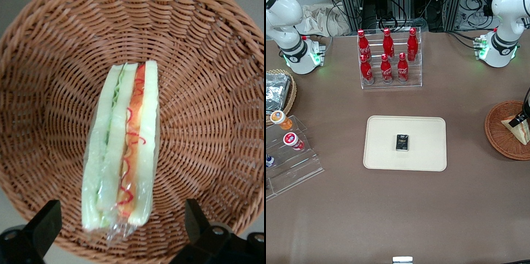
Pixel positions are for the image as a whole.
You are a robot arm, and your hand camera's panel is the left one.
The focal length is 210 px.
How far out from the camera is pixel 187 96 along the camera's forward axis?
222mm

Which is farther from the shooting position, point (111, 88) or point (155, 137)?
point (111, 88)

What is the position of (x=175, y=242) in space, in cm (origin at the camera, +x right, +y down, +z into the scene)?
(4.9, 12.6, 23.6)

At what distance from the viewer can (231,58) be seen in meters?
0.190

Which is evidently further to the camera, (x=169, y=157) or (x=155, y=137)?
(x=169, y=157)

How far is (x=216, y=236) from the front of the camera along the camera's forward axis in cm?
9.9

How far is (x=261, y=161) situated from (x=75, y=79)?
0.210 m

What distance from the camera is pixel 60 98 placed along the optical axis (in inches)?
9.64

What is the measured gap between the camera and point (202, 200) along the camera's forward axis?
24.8 centimetres

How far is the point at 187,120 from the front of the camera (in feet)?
0.742

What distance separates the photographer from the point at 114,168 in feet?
0.487

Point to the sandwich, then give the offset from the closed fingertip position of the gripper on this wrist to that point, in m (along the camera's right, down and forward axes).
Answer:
(121,165), offset (-0.009, -0.031, -0.013)

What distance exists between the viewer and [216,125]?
0.225 m

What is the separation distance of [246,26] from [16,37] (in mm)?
191

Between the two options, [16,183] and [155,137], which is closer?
[155,137]

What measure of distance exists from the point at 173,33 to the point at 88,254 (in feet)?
0.827

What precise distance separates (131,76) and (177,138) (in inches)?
3.41

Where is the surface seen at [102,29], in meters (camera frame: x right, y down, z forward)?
(-0.029, -0.102, 0.216)
